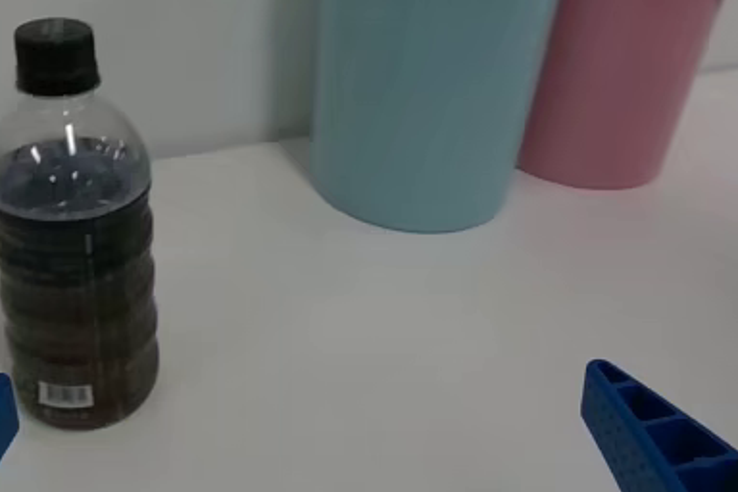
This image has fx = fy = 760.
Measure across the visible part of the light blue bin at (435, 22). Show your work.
Physical size ≈ 14.2 cm
Opposite edges: (322, 28), (541, 59)
Size in the image = √((541 − 322)² + (59 − 28)²) = 221 px
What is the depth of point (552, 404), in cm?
36.9
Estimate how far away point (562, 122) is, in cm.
56.6
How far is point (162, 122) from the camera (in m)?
0.57
